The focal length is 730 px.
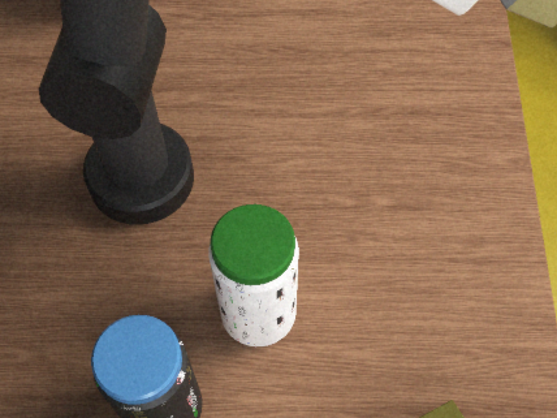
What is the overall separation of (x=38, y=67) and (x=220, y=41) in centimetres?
21.5

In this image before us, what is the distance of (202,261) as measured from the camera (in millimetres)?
729

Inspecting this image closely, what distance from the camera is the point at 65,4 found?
528mm

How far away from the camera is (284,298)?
603 mm

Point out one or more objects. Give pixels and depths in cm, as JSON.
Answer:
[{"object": "jar", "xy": [255, 274], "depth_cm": 55.3}]

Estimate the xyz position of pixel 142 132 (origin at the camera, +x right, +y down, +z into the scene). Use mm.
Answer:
(-123, -69, 662)

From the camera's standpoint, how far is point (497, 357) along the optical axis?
0.68 meters

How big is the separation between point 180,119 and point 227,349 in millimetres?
275

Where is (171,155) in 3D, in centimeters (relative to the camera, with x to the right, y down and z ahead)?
(-11.0, -5.4, 75.0)

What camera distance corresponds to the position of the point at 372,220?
0.75 metres

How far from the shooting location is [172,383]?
528 millimetres

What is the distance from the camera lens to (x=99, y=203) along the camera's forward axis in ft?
2.40

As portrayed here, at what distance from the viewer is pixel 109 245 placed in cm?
73.8

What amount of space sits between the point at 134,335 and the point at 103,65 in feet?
0.68
